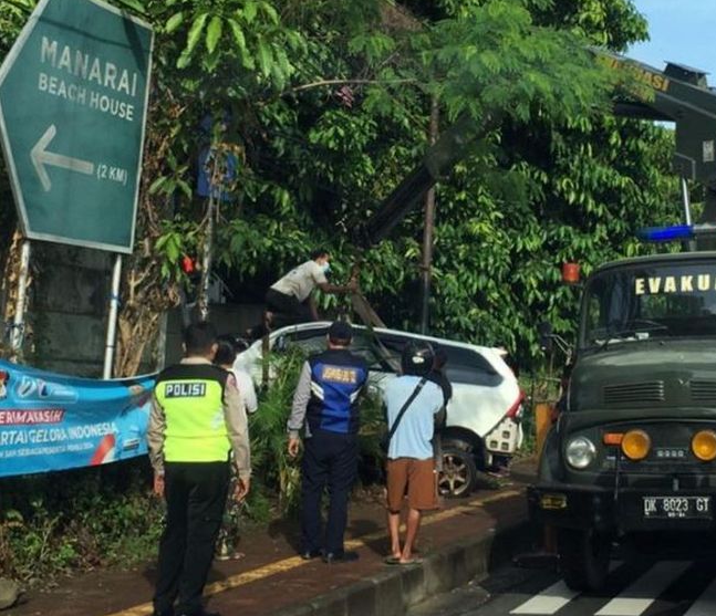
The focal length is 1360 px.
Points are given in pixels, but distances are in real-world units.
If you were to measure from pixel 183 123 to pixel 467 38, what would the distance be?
2.46m

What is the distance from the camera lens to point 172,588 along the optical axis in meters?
7.84

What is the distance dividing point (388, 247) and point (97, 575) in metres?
8.50

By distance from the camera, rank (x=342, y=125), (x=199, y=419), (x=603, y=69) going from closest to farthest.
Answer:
(x=199, y=419), (x=603, y=69), (x=342, y=125)

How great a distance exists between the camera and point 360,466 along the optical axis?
42.8 ft

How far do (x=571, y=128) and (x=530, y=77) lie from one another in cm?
811

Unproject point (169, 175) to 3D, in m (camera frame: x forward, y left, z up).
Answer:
(10.33, 1.43, 1.01)

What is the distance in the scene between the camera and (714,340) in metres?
9.67

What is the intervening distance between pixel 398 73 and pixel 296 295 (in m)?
3.13

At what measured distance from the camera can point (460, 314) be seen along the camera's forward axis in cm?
1802

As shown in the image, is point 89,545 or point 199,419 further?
point 89,545

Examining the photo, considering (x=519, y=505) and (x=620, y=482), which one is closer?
(x=620, y=482)

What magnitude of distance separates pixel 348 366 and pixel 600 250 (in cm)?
1032

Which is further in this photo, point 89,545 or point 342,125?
point 342,125

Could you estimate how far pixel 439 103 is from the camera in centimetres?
1149

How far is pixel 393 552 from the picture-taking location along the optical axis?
9.83 meters

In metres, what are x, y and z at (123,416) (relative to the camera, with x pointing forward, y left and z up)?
(9.46, 1.63, -0.76)

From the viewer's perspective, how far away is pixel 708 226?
11646mm

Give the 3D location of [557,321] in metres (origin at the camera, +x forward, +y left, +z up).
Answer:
(19.07, -2.80, -0.19)

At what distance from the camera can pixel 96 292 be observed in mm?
10397

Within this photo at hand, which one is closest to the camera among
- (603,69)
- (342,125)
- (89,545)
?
(89,545)

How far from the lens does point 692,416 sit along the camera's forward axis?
8.83 metres

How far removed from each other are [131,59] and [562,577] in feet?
16.8
